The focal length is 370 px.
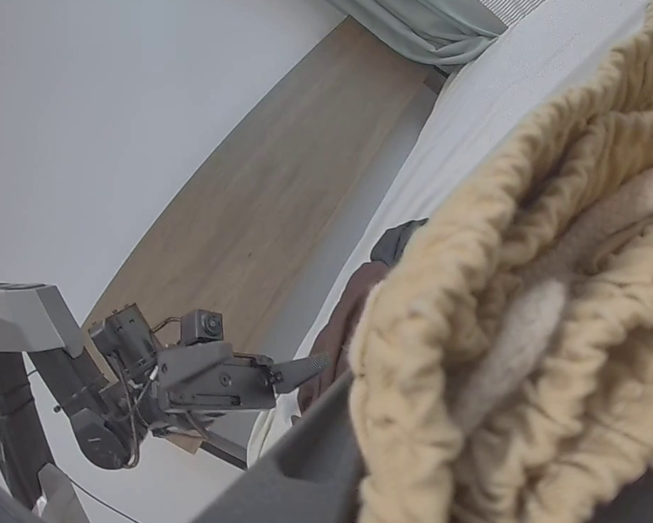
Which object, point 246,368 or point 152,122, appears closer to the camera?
point 246,368

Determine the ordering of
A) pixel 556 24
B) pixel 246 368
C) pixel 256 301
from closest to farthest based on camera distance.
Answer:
1. pixel 246 368
2. pixel 556 24
3. pixel 256 301

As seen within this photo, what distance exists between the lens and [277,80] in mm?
1152

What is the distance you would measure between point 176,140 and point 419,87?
0.85 meters

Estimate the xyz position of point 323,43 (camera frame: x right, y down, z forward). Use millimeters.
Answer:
(-47, -747, 1168)

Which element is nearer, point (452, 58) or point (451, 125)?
point (451, 125)

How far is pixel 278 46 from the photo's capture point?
3.830ft

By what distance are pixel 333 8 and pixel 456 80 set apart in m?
0.58

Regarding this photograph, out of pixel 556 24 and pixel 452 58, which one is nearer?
pixel 556 24

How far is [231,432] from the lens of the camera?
39.52 inches

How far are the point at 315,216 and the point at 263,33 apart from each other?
0.68m

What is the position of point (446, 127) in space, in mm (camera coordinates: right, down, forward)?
(317, -360, 923)

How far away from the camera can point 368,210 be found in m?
1.14

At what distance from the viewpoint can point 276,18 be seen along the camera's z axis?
46.41 inches

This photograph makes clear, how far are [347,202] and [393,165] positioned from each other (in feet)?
0.68

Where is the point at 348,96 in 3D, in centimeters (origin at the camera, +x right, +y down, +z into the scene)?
(5.4, -54.2, 116.6)

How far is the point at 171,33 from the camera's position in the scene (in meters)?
1.09

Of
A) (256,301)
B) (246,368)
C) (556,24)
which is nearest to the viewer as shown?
(246,368)

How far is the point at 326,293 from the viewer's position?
108.3 centimetres

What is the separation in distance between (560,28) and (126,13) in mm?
1342

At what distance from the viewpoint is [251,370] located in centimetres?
34.7

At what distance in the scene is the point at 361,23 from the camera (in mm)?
1169

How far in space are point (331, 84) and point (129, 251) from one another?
31.14 inches
